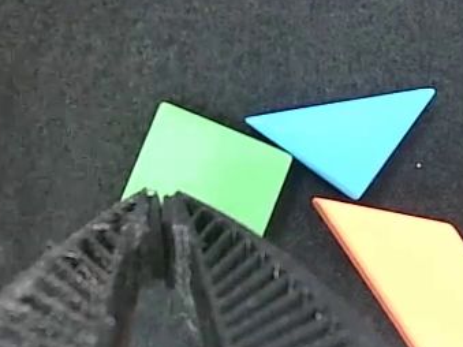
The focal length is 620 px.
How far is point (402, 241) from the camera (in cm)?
16.1
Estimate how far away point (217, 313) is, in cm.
9.4
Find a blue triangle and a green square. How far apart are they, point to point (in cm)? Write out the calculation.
Blue triangle: at (344, 140), depth ≈ 15.6 cm
Green square: at (193, 156), depth ≈ 15.1 cm
Gap across the image ≈ 3.8 cm
Depth gap = 15.6 - 15.1 = 0.5 cm
Straight-line distance = √(gap across the image² + depth gap²) = √(3.8² + 0.5²) = 3.8 cm
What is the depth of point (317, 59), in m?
0.173
